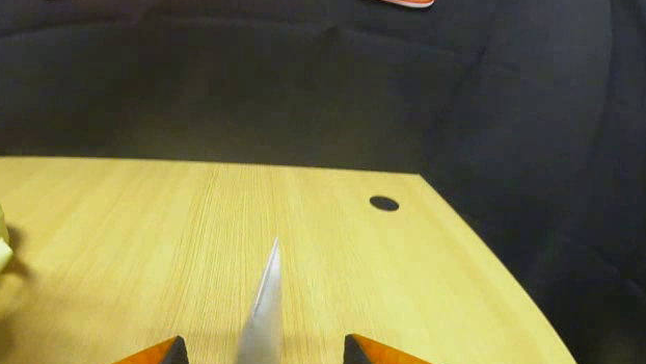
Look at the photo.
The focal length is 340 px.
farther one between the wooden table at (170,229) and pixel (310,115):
pixel (310,115)
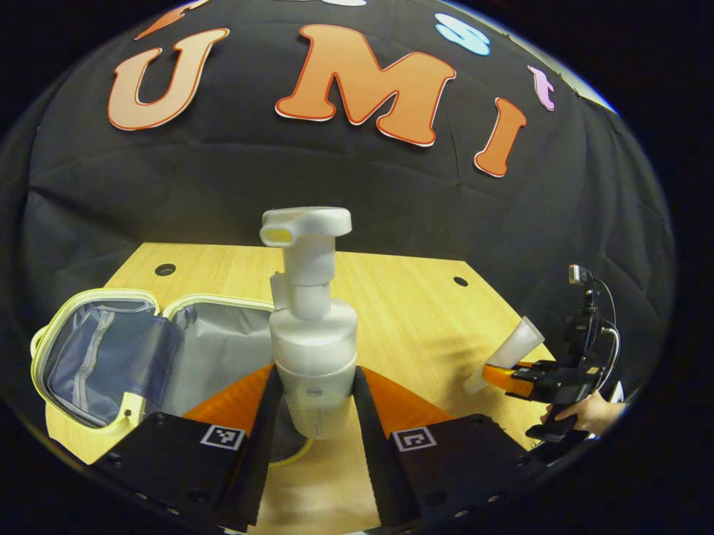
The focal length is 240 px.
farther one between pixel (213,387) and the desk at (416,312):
the desk at (416,312)
